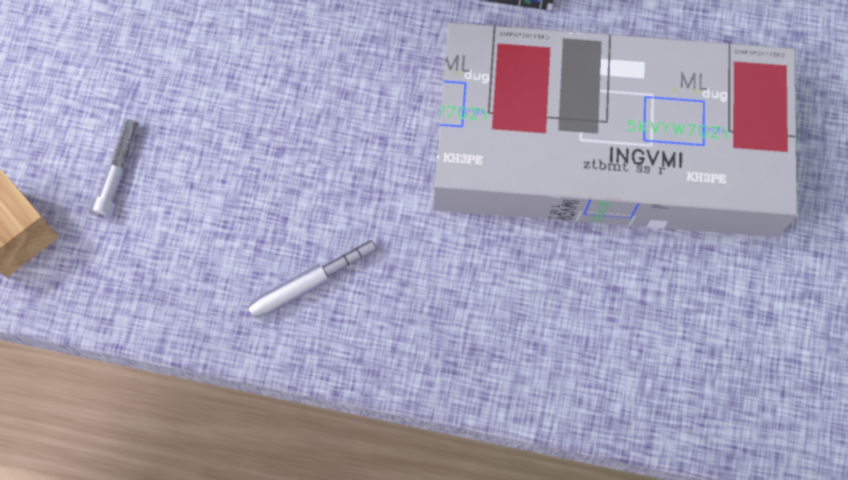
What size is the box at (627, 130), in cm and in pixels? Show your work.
True span ≈ 17.9 cm
Opposite edges: (440, 116), (796, 143)
Apparent span = √((796 - 440)² + (143 - 116)²) = 357 px
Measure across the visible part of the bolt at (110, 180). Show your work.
True span ≈ 5.6 cm
Opposite edges: (98, 217), (133, 119)
Apparent span = √((133 - 98)² + (217 - 119)²) = 104 px
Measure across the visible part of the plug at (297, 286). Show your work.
True span ≈ 7.1 cm
Opposite edges: (251, 312), (374, 244)
Apparent span = √((374 - 251)² + (312 - 244)²) = 141 px
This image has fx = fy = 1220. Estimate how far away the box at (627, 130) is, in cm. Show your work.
Distance = focal length · true span / apparent span = 1220 · 17.9 / 357 = 61.2 cm
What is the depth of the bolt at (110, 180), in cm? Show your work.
Distance = focal length · true span / apparent span = 1220 · 5.6 / 104 = 65.7 cm
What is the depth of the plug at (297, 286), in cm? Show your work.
Distance = focal length · true span / apparent span = 1220 · 7.1 / 141 = 61.4 cm
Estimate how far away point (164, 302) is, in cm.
62.2
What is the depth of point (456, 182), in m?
0.604
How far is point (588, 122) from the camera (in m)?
0.615
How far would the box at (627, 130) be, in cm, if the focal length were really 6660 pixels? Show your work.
Distance = focal length · true span / apparent span = 6660 · 17.9 / 357 = 333.9 cm
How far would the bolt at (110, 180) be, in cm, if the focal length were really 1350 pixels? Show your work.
Distance = focal length · true span / apparent span = 1350 · 5.6 / 104 = 72.7 cm
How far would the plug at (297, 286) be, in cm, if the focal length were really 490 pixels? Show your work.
Distance = focal length · true span / apparent span = 490 · 7.1 / 141 = 24.7 cm
